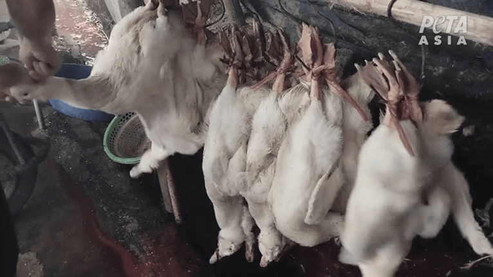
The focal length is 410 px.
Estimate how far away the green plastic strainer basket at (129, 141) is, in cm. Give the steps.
Edge pixels: (130, 112), (130, 164)
Physical size: about 25.0 cm
Size in the image = 164 - 112 = 52 px
Distance = focal length * physical size / size in the image = 410 * 25.0 / 52 = 197.1 cm
